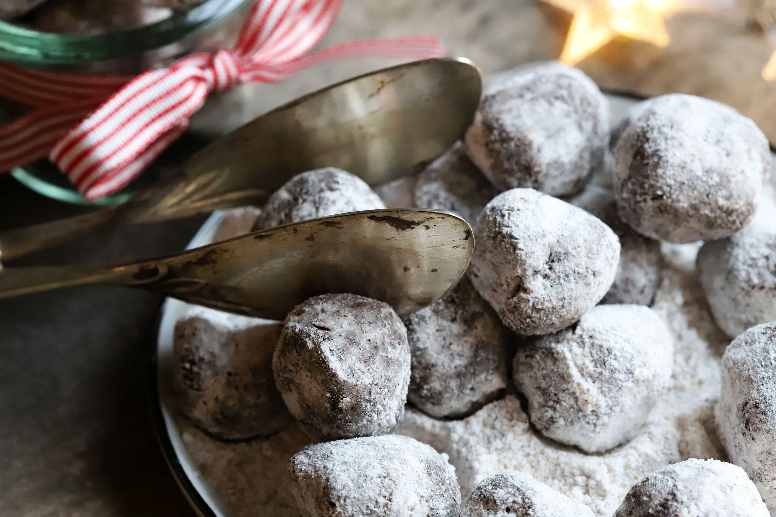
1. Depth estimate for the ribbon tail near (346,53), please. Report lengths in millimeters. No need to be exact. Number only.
252
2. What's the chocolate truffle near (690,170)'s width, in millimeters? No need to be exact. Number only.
28
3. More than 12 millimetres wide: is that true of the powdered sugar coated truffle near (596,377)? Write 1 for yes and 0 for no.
1
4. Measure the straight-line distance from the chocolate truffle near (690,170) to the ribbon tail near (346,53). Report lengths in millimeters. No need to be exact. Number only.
90
